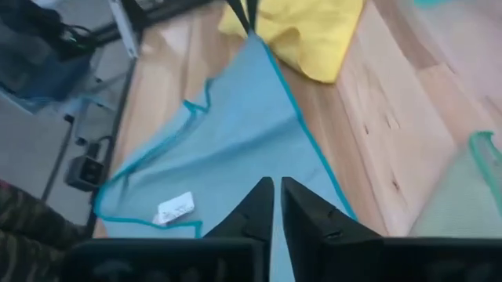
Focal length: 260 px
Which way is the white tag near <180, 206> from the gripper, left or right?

Left!

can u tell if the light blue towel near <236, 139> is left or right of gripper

The answer is left.

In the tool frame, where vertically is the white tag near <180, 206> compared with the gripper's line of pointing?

Should be 6.0 inches down.

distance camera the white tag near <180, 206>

Close to 14.0 inches.

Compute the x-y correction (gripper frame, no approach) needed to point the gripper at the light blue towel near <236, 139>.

The gripper should go 1.3 inches left and 2.9 inches down.

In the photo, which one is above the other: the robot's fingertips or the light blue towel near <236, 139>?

In the photo, the light blue towel near <236, 139> is above the robot's fingertips.

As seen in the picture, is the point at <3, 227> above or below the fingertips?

The point at <3, 227> appears below the fingertips in the picture.

